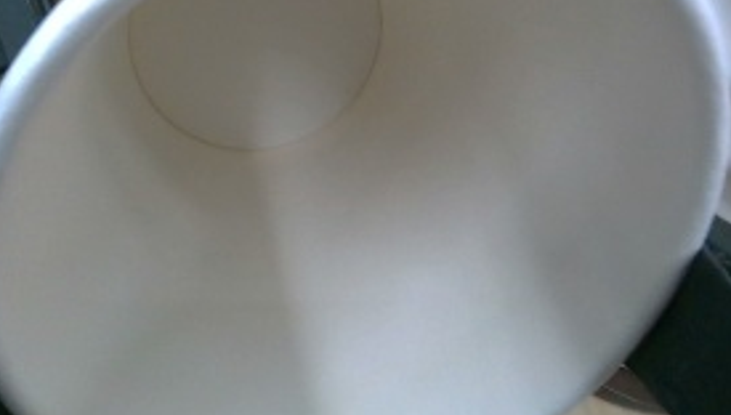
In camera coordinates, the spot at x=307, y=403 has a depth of 3.5 inches.
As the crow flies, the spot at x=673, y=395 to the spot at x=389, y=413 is 1.5 inches.
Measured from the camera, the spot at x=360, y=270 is 4.0 inches away.
